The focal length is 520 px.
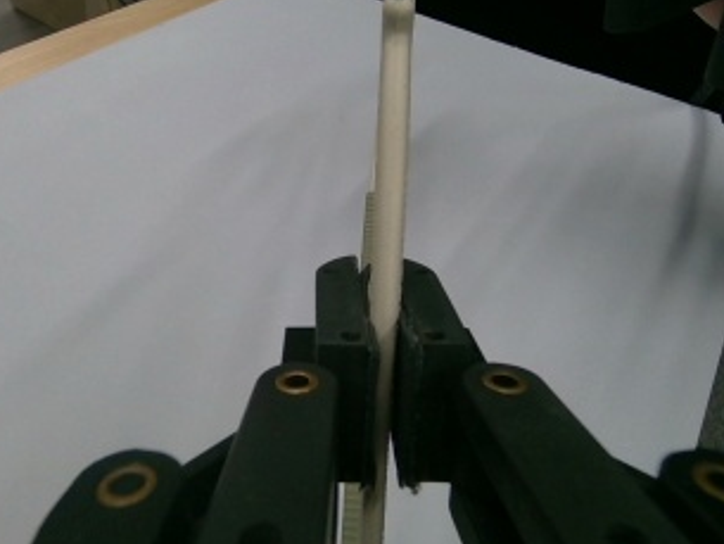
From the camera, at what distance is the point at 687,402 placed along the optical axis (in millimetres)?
259

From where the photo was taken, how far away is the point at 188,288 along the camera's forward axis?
271mm

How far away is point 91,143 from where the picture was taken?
13.39 inches

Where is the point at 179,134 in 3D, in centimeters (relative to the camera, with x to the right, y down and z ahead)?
(-13.1, -9.8, 35.7)

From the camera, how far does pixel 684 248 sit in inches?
13.07

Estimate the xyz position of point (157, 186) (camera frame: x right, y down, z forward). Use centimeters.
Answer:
(-13.1, -5.5, 31.9)

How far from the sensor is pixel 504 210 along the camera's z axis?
33.9 cm

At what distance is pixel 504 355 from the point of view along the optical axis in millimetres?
266

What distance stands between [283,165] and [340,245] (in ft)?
0.27

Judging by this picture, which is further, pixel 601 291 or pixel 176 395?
pixel 601 291

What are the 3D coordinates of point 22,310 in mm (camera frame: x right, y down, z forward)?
(-174, 19, 249)

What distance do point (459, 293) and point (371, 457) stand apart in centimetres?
21.3

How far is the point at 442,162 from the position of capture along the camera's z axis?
366 mm

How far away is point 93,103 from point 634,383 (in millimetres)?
397

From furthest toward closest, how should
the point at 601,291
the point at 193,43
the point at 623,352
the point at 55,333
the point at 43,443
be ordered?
the point at 193,43 → the point at 601,291 → the point at 623,352 → the point at 55,333 → the point at 43,443

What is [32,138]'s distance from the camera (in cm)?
33.7

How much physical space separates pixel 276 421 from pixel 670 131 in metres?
0.45

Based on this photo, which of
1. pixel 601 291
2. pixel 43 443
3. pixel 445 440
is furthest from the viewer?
pixel 601 291

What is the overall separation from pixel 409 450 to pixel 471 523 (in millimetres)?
14

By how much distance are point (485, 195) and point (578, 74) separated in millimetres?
207

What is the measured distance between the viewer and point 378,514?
86 mm

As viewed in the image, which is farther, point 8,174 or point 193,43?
point 193,43

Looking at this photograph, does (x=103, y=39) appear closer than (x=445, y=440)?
No
